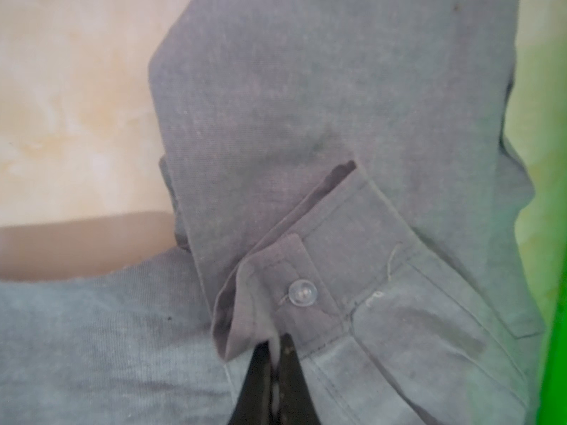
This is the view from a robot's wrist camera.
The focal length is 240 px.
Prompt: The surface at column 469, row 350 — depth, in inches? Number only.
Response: 5.1

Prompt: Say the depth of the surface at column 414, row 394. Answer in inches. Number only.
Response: 4.9

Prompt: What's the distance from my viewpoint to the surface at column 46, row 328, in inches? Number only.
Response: 3.2

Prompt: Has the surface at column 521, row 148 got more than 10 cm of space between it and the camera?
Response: Yes

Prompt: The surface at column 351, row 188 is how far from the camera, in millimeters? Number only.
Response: 105

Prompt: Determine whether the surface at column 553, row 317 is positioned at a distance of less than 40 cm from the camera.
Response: Yes

